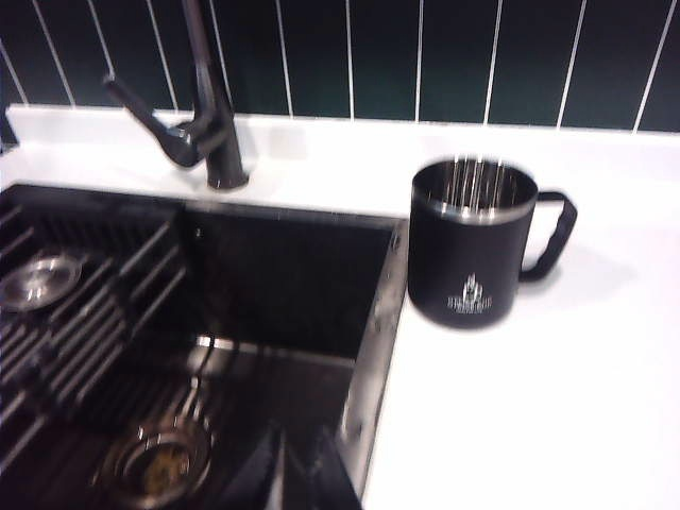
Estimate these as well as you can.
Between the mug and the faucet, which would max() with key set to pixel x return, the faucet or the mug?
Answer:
the mug
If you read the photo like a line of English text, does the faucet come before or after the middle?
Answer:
before
